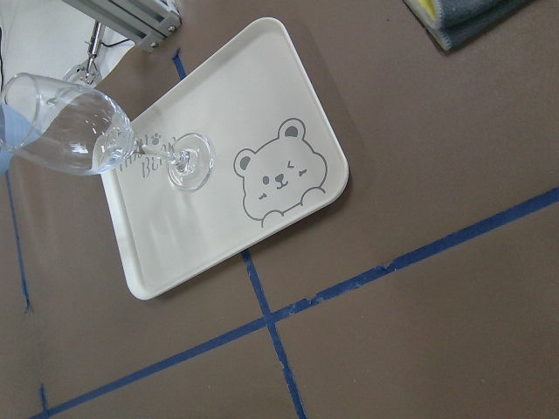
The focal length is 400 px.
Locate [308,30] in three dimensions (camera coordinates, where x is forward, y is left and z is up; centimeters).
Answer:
(41.6, -2.9, 18.4)

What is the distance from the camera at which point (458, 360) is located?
1.036ft

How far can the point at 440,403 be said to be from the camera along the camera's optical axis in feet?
1.044

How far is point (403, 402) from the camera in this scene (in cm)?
33.2

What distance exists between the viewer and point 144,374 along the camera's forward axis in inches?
18.89

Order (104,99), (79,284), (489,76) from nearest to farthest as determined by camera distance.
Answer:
1. (489,76)
2. (104,99)
3. (79,284)

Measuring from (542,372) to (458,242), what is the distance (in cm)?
10.8

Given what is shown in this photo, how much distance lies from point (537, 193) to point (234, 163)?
0.284 metres

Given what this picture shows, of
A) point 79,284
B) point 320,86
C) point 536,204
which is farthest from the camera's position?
point 79,284

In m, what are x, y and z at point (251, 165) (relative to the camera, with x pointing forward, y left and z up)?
(0.433, 0.032, 0.046)

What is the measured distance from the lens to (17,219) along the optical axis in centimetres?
65.6

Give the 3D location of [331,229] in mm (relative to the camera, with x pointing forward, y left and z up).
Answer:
(381, -48, -20)

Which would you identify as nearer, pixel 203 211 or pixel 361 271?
pixel 361 271

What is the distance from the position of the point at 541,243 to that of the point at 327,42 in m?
0.263

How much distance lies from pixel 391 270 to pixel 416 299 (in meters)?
0.031

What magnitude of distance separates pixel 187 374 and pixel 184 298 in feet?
0.271

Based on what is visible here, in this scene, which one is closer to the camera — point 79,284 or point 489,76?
point 489,76

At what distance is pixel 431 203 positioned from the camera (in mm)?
339

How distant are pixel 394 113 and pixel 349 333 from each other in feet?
0.660

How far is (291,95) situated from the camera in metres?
0.416

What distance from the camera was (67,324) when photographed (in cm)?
56.3

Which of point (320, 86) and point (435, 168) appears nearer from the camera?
point (435, 168)

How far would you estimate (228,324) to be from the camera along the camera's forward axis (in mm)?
427
